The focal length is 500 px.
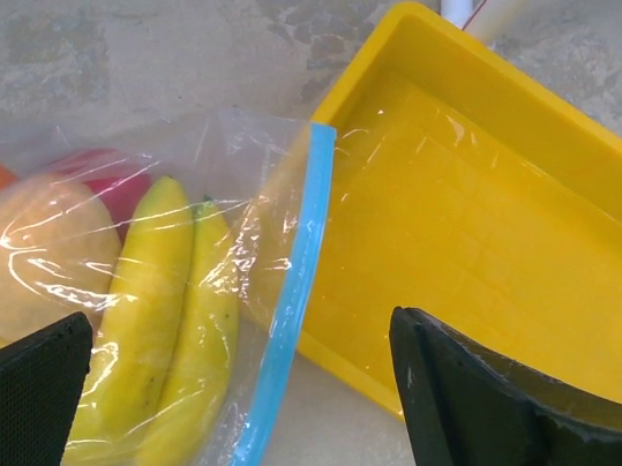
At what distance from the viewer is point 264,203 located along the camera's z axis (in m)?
0.262

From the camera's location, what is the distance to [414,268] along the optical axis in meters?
0.376

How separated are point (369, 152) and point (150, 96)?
6.80 inches

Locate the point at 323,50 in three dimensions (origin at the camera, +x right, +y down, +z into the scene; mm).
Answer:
(9, -147, 401)

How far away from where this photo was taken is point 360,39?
40.9cm

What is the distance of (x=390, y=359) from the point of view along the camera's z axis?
1.175 feet

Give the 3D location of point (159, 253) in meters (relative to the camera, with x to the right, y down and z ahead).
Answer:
(-0.073, 0.010, 0.233)

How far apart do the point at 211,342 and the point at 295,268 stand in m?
0.054

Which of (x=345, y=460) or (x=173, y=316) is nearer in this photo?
(x=173, y=316)

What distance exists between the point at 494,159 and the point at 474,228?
0.060 m

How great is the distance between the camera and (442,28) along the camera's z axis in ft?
1.153

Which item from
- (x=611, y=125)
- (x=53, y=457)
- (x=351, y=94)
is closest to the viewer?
(x=53, y=457)

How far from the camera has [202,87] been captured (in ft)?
1.233

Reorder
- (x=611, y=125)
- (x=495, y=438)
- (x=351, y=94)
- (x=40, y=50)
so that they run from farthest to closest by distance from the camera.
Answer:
1. (x=611, y=125)
2. (x=40, y=50)
3. (x=351, y=94)
4. (x=495, y=438)

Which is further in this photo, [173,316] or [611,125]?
[611,125]

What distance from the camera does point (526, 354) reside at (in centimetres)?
37.7

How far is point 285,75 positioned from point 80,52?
158 millimetres

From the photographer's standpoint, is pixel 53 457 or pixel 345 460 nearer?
pixel 53 457

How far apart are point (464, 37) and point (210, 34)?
0.190m

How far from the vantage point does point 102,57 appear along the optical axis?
366 mm

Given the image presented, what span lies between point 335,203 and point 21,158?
23.0cm

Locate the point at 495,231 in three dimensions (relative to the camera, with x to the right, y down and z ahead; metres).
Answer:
(0.141, -0.001, 0.394)

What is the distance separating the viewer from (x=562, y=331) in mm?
386
